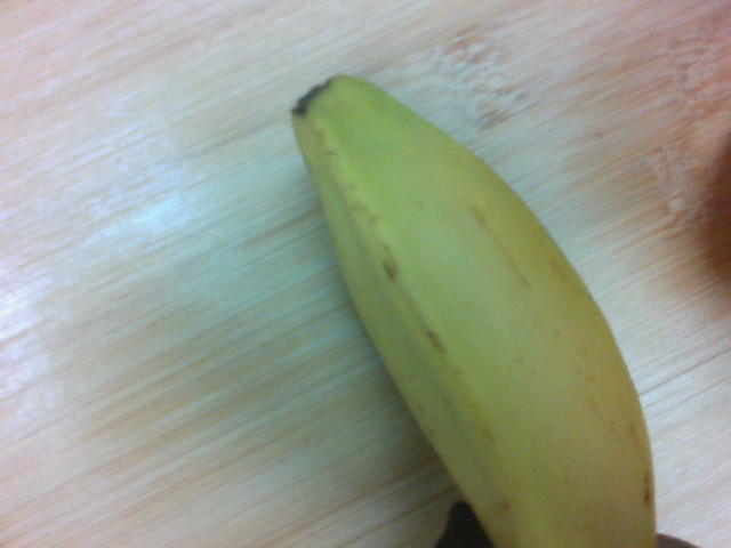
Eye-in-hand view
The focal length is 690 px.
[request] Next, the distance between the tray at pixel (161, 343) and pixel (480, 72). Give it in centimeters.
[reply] 8.4 cm
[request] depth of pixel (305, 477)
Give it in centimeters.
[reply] 14.5 cm
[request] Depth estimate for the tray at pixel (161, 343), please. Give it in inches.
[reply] 5.5 in
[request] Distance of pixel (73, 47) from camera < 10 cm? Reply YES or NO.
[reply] NO
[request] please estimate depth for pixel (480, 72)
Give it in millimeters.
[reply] 141 mm
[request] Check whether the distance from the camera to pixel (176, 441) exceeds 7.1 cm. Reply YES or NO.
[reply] YES
